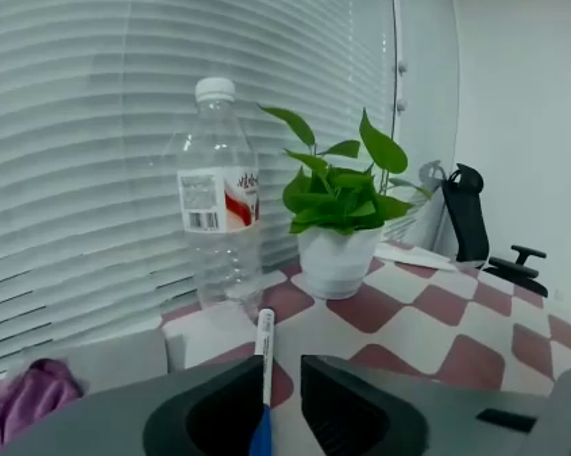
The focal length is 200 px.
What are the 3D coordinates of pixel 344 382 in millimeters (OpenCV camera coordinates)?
(22, 57, 61)

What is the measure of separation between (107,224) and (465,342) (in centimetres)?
41.1

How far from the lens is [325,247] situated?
0.21 m

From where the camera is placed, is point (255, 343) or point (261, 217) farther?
point (261, 217)

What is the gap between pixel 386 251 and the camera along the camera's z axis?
0.38m

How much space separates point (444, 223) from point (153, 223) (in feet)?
5.71

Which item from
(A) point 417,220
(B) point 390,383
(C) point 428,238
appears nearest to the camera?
(B) point 390,383

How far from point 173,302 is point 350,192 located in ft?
0.81

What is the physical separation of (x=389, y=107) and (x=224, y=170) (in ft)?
1.71

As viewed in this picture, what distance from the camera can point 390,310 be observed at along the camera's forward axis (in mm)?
220

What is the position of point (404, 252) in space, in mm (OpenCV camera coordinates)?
(242, 46, 378)

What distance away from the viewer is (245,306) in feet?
0.66

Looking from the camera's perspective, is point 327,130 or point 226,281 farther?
point 327,130

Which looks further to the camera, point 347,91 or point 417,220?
point 417,220

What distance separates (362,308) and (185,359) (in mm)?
203

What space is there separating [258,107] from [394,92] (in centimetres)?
41.1

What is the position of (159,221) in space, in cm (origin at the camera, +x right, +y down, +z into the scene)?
(-14.5, -1.0, 21.6)

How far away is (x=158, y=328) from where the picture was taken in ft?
0.59

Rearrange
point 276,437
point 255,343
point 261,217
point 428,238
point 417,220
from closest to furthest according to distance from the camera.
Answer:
point 276,437, point 255,343, point 261,217, point 417,220, point 428,238

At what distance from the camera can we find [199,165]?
0.14 meters

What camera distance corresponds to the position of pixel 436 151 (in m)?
0.86

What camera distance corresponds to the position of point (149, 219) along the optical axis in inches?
8.17

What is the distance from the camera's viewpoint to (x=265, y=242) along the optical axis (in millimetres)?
326
